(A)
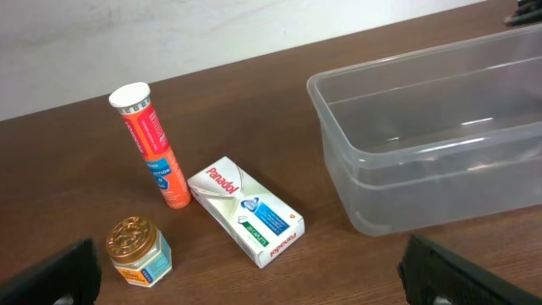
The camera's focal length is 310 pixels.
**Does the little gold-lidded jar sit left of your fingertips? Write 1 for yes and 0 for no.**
1

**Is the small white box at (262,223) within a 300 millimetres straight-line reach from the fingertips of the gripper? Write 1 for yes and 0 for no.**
1

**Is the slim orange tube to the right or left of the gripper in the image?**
Left.

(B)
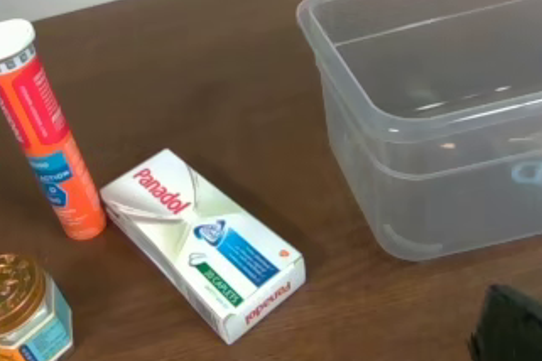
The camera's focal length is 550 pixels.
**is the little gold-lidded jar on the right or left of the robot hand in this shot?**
Left.

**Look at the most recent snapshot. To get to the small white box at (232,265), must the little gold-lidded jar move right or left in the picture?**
Right.

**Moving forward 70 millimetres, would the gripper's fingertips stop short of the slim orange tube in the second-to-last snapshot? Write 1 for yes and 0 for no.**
1

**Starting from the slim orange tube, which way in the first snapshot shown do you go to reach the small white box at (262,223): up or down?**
Down.

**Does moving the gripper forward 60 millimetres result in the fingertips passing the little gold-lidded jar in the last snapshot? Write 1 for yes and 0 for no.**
0

